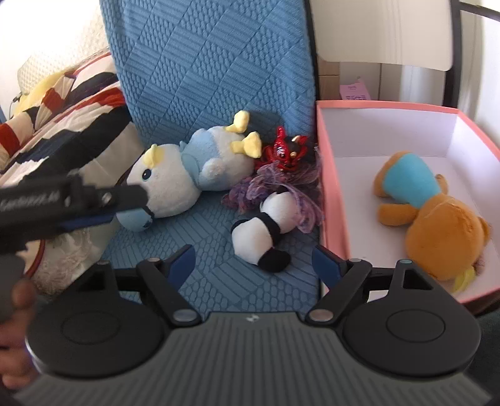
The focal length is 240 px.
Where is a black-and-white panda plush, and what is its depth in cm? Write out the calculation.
Position in the image: (256, 237)
Edge pixels: (243, 259), (296, 216)
Apparent span = sqrt((296 - 243)^2 + (259 - 216)^2) = 68 px
Physical span ≈ 8.5 cm
Distance from the camera = focal length * physical span / apparent span = 240 * 8.5 / 68 = 30.0 cm
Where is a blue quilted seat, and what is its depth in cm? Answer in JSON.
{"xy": [193, 62], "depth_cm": 33.6}
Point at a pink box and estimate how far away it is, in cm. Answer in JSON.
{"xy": [358, 134], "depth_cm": 37.9}
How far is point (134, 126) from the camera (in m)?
0.451
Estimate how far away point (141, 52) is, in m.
0.327
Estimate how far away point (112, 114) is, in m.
0.424
